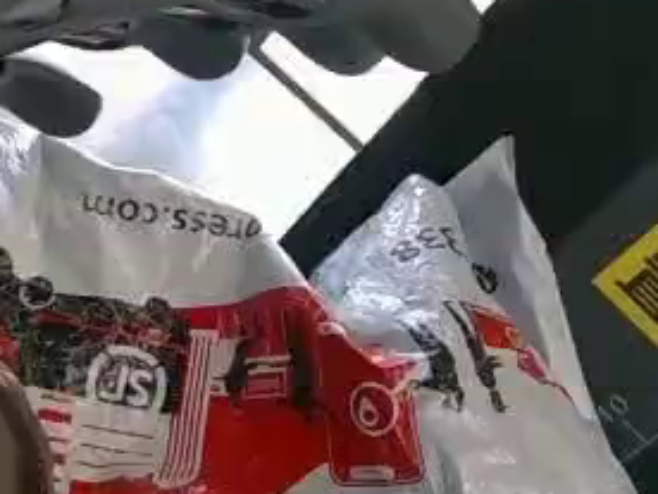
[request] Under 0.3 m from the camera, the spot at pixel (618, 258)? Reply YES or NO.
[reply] YES.
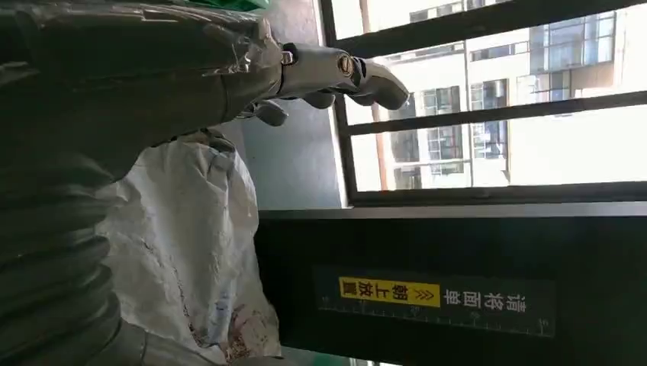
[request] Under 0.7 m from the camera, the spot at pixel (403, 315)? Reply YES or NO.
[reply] YES.
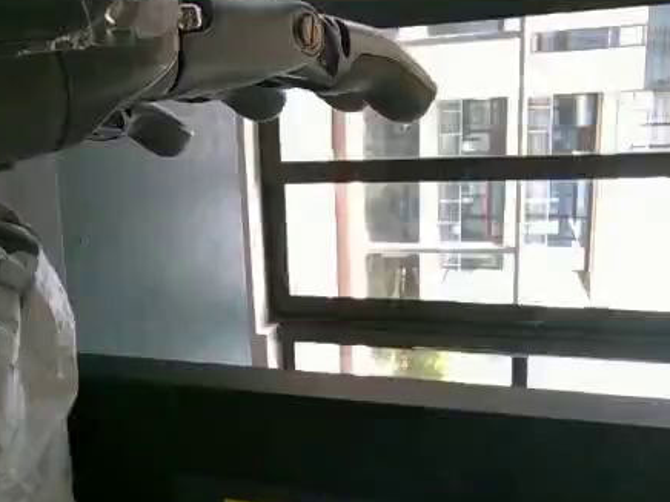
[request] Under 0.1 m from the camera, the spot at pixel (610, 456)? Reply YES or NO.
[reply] NO.
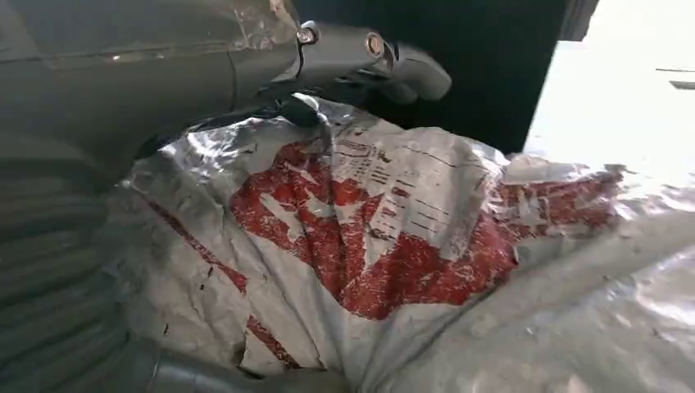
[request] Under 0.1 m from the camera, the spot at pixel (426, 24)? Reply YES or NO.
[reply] NO.
